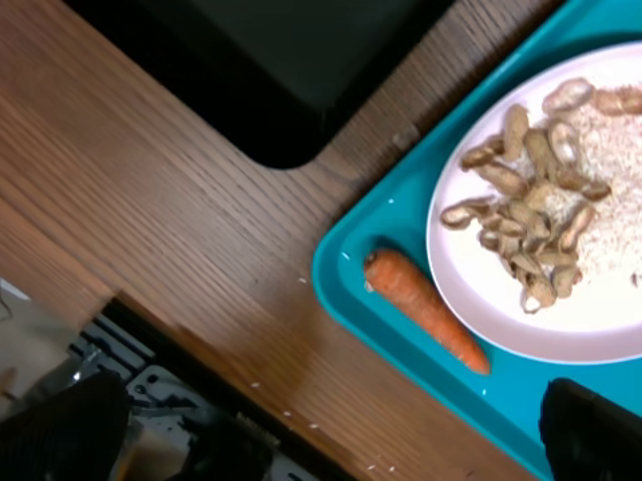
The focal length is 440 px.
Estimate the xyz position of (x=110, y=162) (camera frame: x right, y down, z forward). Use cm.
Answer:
(-13.3, -4.9, 27.8)

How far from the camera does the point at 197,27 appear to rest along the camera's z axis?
0.23 m

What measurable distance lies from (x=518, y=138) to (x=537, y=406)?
212mm

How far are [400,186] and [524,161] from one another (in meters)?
0.07

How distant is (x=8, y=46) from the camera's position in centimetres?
25.3

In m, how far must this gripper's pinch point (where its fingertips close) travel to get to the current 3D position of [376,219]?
0.18

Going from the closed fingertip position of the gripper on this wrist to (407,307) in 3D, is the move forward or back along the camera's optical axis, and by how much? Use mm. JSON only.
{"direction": "forward", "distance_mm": 165}

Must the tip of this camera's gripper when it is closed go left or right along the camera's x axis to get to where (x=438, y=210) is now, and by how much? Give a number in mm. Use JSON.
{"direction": "right", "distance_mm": 63}

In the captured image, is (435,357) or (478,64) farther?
(435,357)

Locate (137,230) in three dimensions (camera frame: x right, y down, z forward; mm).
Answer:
(-125, -7, 300)

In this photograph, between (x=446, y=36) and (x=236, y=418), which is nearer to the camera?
(x=446, y=36)

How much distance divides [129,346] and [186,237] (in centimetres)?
10.2

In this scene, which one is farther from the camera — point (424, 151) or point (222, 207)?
point (222, 207)

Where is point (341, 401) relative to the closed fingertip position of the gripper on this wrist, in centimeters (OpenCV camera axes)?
(1.5, 9.6, 25.5)

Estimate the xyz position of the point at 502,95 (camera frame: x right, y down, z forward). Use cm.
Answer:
(9.1, -7.3, 21.4)

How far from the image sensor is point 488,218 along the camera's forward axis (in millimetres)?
238

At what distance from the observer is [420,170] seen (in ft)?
0.81

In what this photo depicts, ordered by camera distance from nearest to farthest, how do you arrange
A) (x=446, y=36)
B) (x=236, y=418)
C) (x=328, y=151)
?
(x=446, y=36)
(x=328, y=151)
(x=236, y=418)

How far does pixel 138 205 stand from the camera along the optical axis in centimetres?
29.1

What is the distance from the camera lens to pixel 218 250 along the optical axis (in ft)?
0.98

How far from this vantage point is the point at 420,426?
351 mm

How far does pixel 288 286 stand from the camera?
0.994 feet

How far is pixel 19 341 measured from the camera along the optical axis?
153.4cm

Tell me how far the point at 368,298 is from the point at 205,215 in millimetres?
121

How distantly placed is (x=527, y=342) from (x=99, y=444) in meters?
0.26

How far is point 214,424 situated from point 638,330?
301 mm

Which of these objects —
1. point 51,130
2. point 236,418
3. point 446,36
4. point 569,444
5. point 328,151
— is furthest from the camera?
point 236,418
